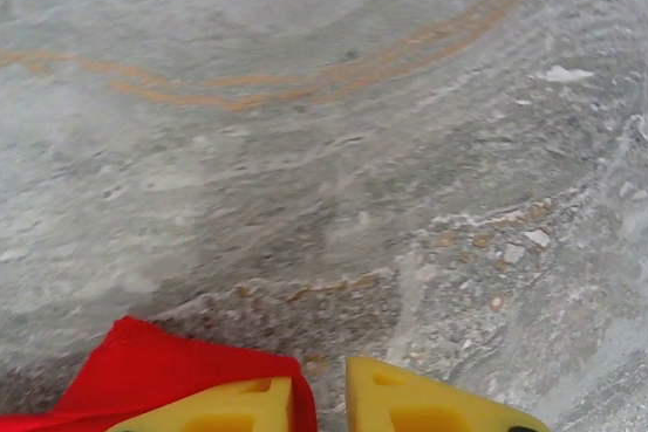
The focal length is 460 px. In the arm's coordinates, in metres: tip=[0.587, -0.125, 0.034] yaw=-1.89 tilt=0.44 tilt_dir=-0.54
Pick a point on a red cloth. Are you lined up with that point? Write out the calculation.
Red cloth: at (143, 368)
Where the gripper would land: (317, 362)
Error right in the picture: about -0.035 m
Error up in the picture: about 0.005 m
Picture right, in the arm's axes = (cos(yaw), sin(yaw)) = (cos(-1.89), sin(-1.89)) = (-0.314, -0.949)
Picture up, in the arm's axes = (-sin(yaw), cos(yaw)) = (0.949, -0.314)
Move = error right * picture right + error up * picture up = -0.035 * (-0.314, -0.949) + 0.005 * (0.949, -0.314) = (0.016, 0.032) m
Target = tip + move = (0.587, -0.125) + (0.016, 0.032) = (0.603, -0.093) m
Distance to move = sqrt(0.016^2 + 0.032^2) = 0.036 m
Lined up (within 0.02 m)? 0.036 >= 0.02, so no
